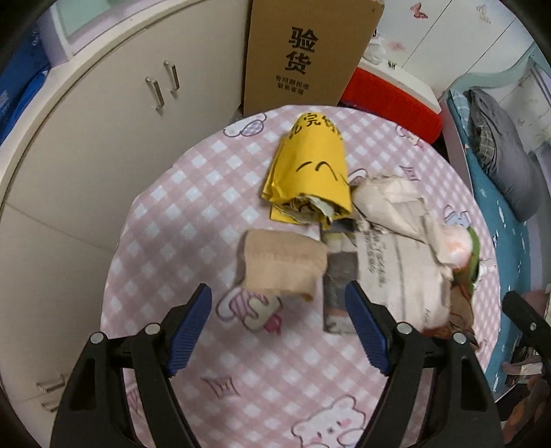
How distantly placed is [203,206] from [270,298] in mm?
95

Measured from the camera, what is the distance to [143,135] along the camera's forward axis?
390mm

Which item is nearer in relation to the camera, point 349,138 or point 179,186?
point 179,186

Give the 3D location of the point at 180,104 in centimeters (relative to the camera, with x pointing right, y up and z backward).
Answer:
(-27.5, 35.9, -48.3)

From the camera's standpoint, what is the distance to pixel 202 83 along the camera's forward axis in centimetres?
52.7

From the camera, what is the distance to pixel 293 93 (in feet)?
2.697

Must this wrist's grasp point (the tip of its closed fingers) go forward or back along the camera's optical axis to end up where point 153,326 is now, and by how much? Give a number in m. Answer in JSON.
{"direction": "back", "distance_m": 0.059}

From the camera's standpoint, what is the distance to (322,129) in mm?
157

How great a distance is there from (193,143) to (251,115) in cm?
48.5

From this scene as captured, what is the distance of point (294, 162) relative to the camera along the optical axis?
0.146m

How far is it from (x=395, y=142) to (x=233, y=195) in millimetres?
220

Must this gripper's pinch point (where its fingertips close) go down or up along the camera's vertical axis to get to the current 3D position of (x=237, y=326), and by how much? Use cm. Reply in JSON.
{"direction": "down", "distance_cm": 4.0}

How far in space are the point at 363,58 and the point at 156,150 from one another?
1206mm

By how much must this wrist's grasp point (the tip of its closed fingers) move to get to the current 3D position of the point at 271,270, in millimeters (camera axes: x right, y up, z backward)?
(-3, 7, -13)

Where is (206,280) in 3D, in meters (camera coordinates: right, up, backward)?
(-0.055, -0.039, -0.158)

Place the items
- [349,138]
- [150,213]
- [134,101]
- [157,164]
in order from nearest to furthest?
1. [150,213]
2. [349,138]
3. [134,101]
4. [157,164]

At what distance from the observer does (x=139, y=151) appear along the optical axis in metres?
0.406

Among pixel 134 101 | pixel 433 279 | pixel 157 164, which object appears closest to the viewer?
pixel 433 279

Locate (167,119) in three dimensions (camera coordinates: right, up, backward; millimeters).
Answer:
(-294, 297, -457)

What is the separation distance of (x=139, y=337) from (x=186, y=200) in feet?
0.428

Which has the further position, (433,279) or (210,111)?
(210,111)

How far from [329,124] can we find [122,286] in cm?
22.9

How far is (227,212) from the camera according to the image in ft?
0.572

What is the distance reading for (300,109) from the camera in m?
0.218

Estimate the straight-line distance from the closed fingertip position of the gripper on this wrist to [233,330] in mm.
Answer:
58

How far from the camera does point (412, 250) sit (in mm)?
150

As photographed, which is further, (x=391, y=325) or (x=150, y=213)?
(x=150, y=213)
